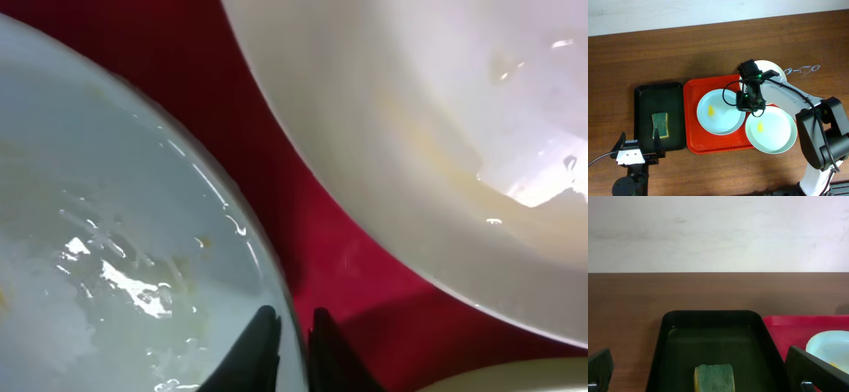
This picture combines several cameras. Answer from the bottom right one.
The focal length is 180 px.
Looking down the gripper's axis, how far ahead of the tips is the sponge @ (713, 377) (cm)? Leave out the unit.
9.4

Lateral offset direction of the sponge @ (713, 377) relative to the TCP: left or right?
right

